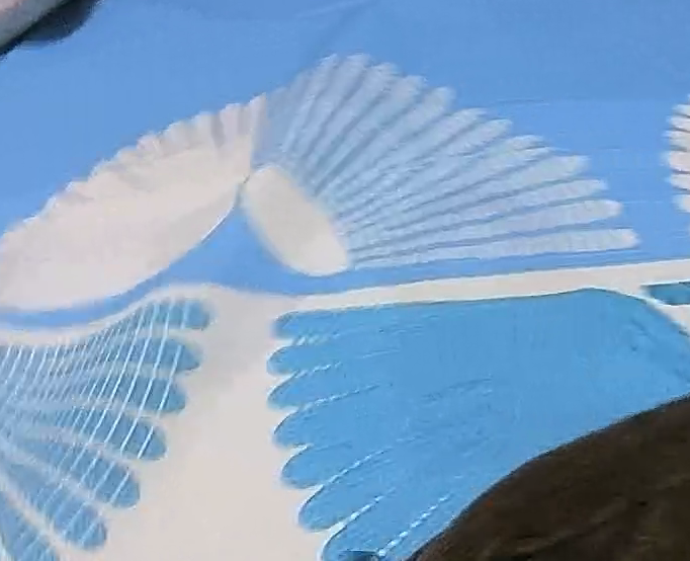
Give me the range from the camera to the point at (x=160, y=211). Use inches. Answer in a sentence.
The point at (x=160, y=211) has a depth from the camera of 12.1 inches.
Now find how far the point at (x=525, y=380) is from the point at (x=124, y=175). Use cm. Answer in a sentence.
Going straight from the point at (x=124, y=175) to the point at (x=525, y=380) covers 21.5 centimeters.
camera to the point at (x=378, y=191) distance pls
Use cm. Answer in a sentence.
Along the camera's viewing axis, the point at (x=378, y=191) is 28.8 centimeters out.
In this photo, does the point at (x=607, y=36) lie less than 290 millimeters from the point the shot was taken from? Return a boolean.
False
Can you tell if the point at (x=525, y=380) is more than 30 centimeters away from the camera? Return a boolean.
False
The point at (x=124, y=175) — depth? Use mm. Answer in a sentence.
From where the picture was taken, the point at (x=124, y=175) is about 338 millimeters away.
